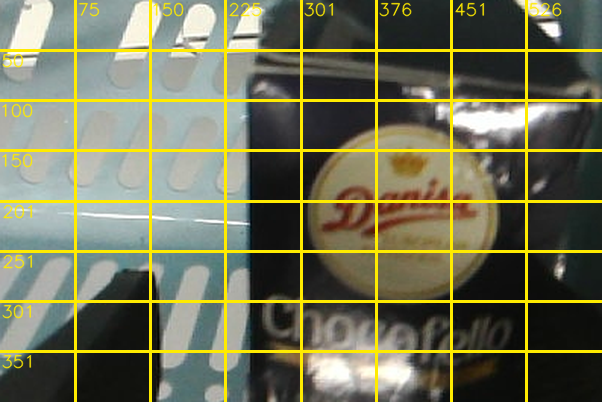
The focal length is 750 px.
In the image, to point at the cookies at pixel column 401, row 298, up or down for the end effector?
Direction: up.
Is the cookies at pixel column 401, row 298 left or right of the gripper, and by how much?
That's 0.3 in right.
